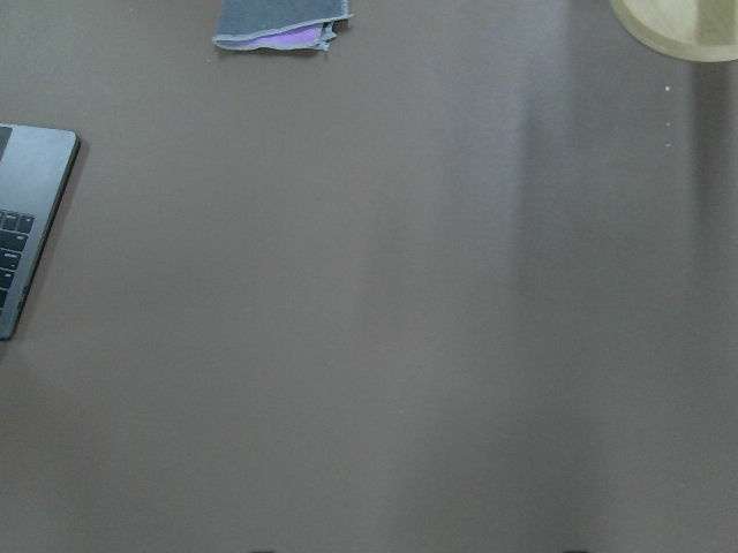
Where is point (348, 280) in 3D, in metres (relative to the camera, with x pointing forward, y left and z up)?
(0.427, 0.017, -0.005)

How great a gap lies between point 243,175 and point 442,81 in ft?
0.626

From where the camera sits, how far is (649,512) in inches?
13.27

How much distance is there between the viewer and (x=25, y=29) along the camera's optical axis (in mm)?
599

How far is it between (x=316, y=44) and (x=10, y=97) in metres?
0.355

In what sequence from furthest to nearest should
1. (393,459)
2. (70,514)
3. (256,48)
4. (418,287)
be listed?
(256,48) → (70,514) → (418,287) → (393,459)

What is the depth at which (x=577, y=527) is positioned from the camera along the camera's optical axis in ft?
1.133

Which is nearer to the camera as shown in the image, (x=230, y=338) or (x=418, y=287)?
(x=418, y=287)

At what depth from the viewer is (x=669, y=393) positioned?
351 millimetres

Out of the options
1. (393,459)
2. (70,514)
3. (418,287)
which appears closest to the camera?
(393,459)

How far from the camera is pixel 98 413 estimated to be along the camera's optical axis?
1.493 ft

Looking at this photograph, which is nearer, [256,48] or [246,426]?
[246,426]

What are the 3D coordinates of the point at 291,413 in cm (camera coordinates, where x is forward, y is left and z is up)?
(41.2, 6.1, -10.7)

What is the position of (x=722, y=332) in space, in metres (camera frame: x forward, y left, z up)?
(0.351, -0.233, -0.038)

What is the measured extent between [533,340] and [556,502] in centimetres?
10.8

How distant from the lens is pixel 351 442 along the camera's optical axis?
1.295 feet

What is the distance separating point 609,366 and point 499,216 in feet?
0.437

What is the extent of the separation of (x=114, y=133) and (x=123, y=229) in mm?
107

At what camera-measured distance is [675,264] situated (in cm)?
36.9

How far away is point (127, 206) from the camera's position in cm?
50.1

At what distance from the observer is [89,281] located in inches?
19.31

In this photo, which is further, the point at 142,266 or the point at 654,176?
the point at 142,266

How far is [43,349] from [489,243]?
408 millimetres
